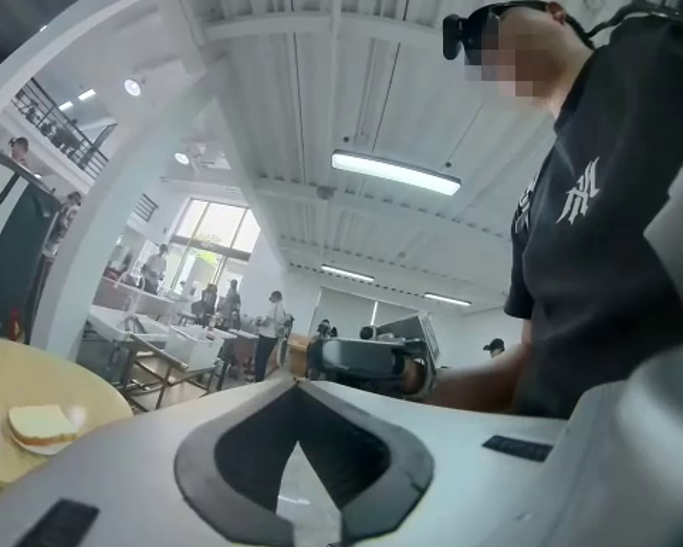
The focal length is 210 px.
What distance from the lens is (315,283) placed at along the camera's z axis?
160.41 inches

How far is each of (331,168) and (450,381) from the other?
237.7 centimetres

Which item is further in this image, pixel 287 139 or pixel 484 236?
pixel 484 236

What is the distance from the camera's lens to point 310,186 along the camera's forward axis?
8.158 feet

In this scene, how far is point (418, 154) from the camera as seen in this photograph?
1.873 metres

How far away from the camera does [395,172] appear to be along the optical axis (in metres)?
1.739

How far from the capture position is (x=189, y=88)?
0.934 meters

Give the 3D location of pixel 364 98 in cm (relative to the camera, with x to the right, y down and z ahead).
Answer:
(22.8, -134.4, 141.0)

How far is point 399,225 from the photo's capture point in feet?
9.901

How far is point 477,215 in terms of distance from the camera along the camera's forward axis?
2.553 meters

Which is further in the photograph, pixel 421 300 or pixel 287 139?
pixel 421 300

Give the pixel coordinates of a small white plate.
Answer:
[46, 449]

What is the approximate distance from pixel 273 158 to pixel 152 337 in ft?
6.925

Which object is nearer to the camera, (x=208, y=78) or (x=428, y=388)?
(x=428, y=388)

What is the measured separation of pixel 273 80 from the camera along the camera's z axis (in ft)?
4.161

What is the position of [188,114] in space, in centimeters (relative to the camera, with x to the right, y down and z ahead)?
(-98.9, -110.1, 101.2)

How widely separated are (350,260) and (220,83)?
11.031ft

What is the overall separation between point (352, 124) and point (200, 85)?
4.103 ft
